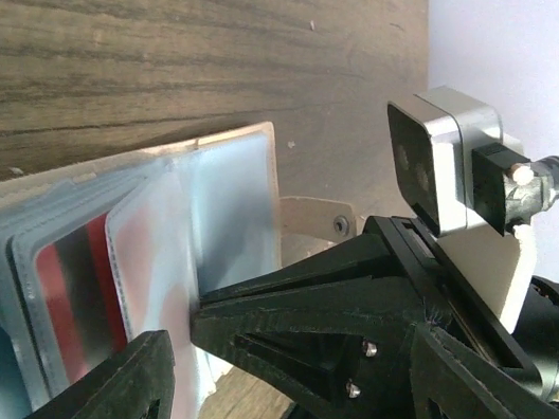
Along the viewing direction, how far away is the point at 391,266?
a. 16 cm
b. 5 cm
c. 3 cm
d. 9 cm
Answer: a
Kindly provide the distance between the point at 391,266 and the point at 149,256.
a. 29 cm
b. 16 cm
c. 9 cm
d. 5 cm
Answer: c
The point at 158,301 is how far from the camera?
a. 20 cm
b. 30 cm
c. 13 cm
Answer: c
